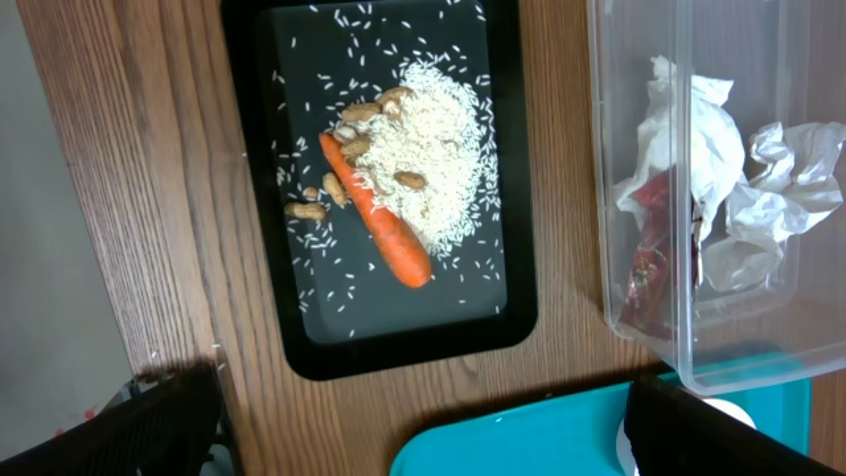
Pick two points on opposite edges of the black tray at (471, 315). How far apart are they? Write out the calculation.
Actual size ≈ 20.5 cm
Edge pixels: (256, 191), (528, 171)
Size in the image = √((528 - 256)² + (191 - 171)²) = 273 px
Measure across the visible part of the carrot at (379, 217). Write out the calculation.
Actual size ≈ 12.8 cm
Edge pixels: (324, 134), (424, 283)
Size in the image = √((424 - 324)² + (283 - 134)²) = 179 px
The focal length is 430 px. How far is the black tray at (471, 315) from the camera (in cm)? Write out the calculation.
Depth = focal length × actual size / size in the image = 430 × 20.5 / 273 = 32.3 cm
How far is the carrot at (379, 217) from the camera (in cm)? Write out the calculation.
Depth = focal length × actual size / size in the image = 430 × 12.8 / 179 = 30.7 cm
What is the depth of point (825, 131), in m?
0.310
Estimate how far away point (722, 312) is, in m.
0.387
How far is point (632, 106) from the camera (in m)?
0.320
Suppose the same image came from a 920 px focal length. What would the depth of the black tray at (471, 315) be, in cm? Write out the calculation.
Depth = focal length × actual size / size in the image = 920 × 20.5 / 273 = 69.1 cm
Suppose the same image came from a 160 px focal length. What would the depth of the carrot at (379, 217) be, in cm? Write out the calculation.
Depth = focal length × actual size / size in the image = 160 × 12.8 / 179 = 11.4 cm
